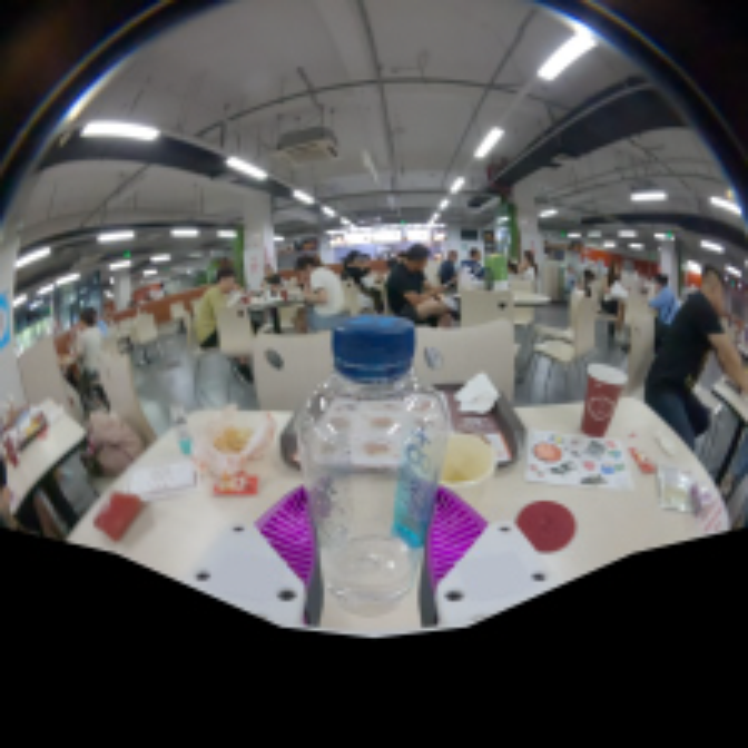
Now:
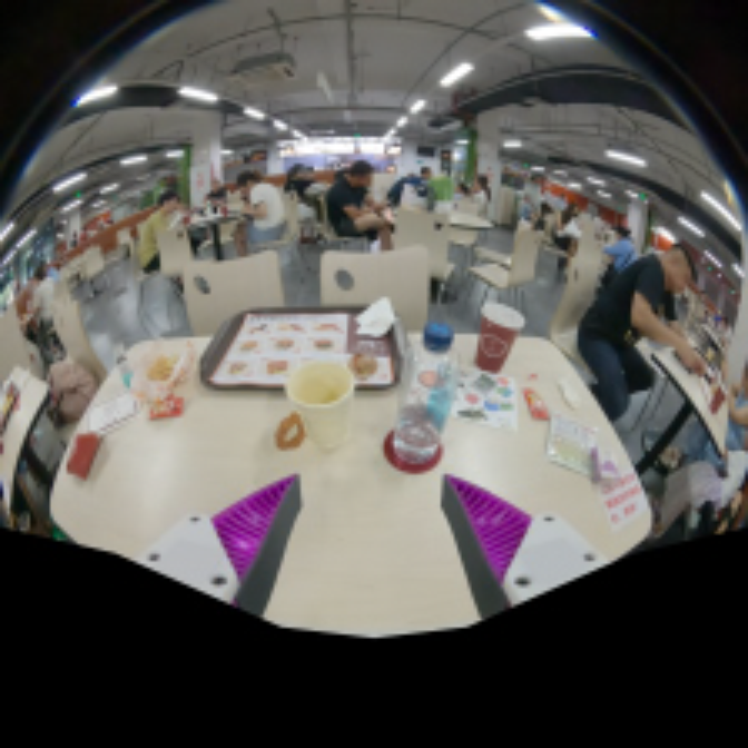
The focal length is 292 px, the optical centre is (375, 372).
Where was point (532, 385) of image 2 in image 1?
[634, 443]
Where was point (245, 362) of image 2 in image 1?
[338, 441]
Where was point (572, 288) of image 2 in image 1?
[636, 347]
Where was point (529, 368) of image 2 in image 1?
[627, 428]
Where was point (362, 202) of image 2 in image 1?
[421, 287]
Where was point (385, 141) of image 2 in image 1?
[430, 227]
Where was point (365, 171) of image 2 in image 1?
[422, 255]
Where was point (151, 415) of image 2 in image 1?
[215, 491]
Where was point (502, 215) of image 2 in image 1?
[550, 291]
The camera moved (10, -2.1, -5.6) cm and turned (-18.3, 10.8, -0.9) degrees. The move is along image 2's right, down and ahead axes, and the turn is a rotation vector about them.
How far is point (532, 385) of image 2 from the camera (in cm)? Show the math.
Match in image 1: (634, 443)
Lens distortion: too large to triangulate
Depth by eye ≈ 55.2 cm
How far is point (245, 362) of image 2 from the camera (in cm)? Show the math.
Match in image 1: (338, 441)
Lens distortion: too large to triangulate
Depth by eye ≈ 56.0 cm
